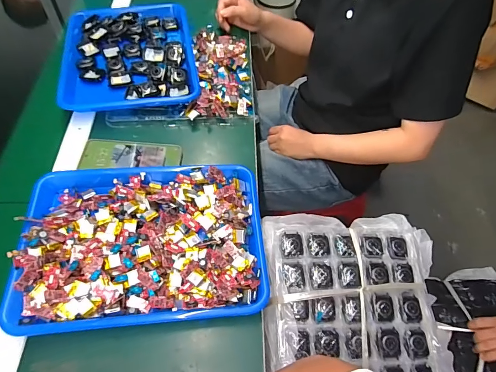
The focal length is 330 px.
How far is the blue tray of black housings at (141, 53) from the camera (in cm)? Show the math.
Endpoints: (57, 87), (200, 87)
Actual size ≈ 29.8 cm
Size in the image = 200 - 57 = 143 px
Distance = focal length × actual size / size in the image = 330 × 29.8 / 143 = 68.8 cm
